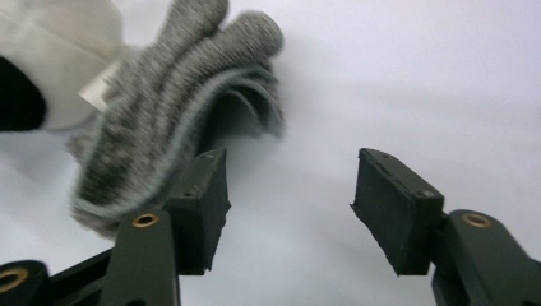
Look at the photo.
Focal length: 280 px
Operator: Tell me the distance from the camera to the spot at pixel x=435, y=152. Report lengths in cm. A rough figure will do.
Robot: Somewhere near 15 centimetres.
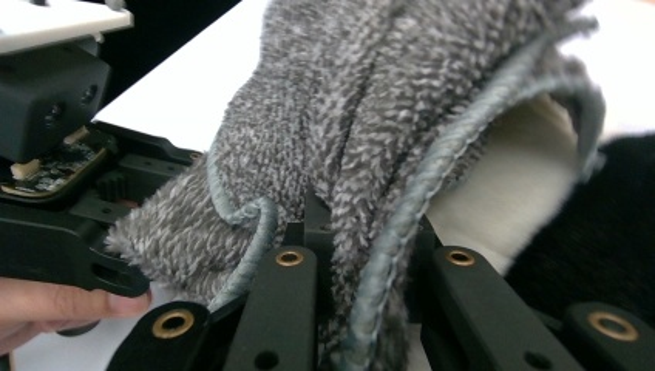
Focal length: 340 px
Operator: Tell me the distance from the camera to the spot at pixel x=312, y=286. Report lengths in cm. A rough figure will do.
Robot: Somewhere near 6 centimetres.
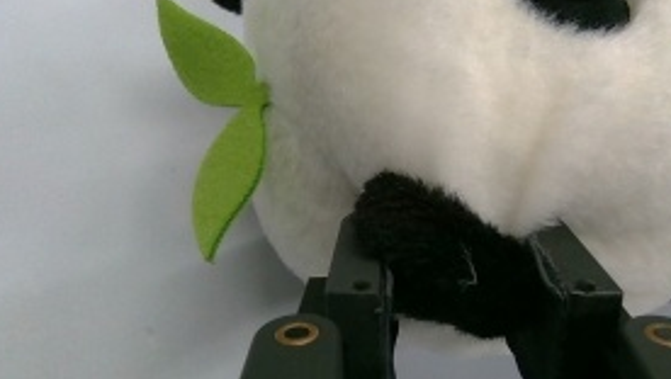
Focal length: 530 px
Operator: Tell me the distance from the camera to the spot at pixel x=589, y=227. Report lengths in cm. A rough figure will do.
Robot: Somewhere near 9 centimetres.
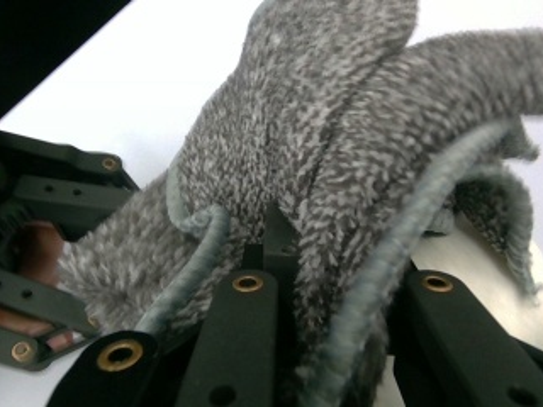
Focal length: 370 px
Operator: Tell me the distance from the camera to the spot at pixel x=311, y=223. Report lengths in cm. A rough figure will do.
Robot: Somewhere near 8 centimetres.
